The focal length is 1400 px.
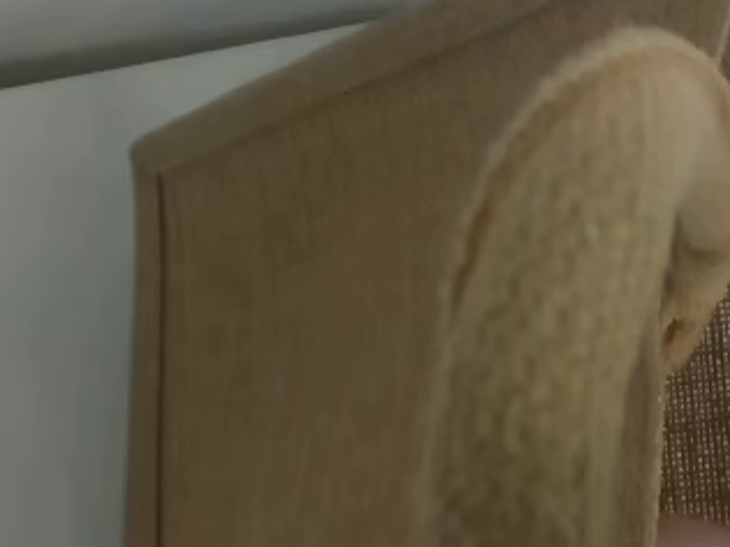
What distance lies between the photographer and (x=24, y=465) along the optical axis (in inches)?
15.81

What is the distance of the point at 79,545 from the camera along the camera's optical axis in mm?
398

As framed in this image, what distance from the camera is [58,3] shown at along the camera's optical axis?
398 millimetres

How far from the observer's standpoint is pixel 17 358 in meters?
0.41

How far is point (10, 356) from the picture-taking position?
16.07 inches

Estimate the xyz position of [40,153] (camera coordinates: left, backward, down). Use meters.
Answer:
(0.095, -0.422, -0.035)

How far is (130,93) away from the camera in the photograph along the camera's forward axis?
0.43 meters

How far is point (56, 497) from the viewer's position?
0.40m

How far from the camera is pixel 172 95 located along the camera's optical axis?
0.43 meters

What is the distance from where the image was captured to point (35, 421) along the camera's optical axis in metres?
0.41
